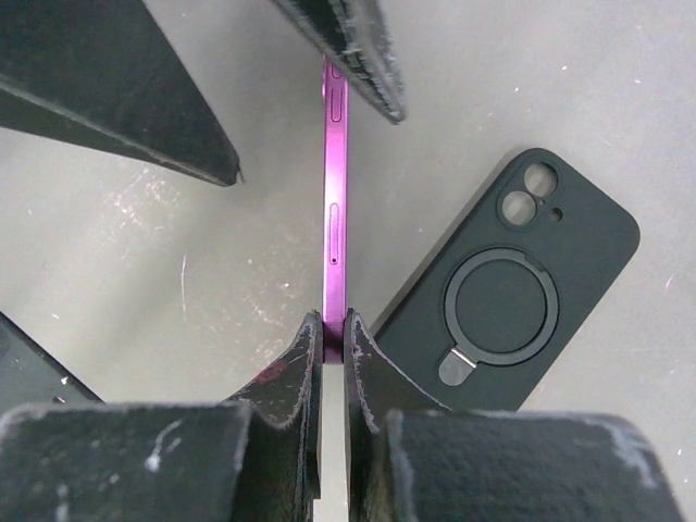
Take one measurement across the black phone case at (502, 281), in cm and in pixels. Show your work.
True span ≈ 7.5 cm
Edges: (448, 240), (572, 335)
Span in pixels = √((572 - 448)² + (335 - 240)²) = 156 px
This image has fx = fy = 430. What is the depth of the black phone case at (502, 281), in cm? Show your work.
Depth = focal length · true span / span in pixels = 430 · 7.5 / 156 = 20.7 cm
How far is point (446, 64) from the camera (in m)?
0.215
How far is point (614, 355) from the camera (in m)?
0.215
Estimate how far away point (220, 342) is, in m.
0.209
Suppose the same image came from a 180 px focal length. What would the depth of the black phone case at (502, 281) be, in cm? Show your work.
Depth = focal length · true span / span in pixels = 180 · 7.5 / 156 = 8.7 cm
